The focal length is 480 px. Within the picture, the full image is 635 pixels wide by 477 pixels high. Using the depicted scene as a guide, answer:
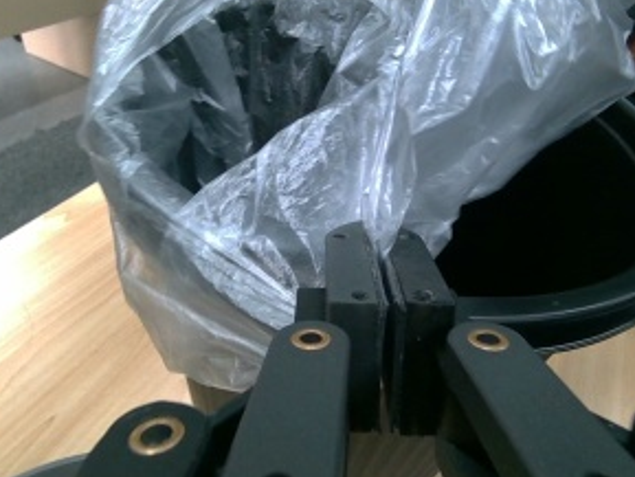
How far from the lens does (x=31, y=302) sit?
1.393ft

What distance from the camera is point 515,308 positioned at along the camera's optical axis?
0.145m

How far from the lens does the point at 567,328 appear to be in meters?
0.149

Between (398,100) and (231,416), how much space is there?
98mm

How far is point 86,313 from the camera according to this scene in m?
0.423

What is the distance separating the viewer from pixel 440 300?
82mm

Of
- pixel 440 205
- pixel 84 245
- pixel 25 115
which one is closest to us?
pixel 440 205

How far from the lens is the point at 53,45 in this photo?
2.061 m

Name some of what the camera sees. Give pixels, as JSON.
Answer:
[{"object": "bag film", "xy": [302, 181]}]

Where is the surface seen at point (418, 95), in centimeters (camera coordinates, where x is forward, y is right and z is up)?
(13.3, 2.9, 4.0)

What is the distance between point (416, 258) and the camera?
3.84 inches

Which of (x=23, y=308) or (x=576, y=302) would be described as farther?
(x=23, y=308)

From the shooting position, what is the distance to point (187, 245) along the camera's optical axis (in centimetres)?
14.6

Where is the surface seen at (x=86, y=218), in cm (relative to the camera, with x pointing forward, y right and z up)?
(50.7, -24.4, 2.1)

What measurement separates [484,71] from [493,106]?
10mm

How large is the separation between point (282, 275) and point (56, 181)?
5.400 feet

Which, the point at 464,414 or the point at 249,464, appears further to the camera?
the point at 464,414

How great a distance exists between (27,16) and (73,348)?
5.359ft
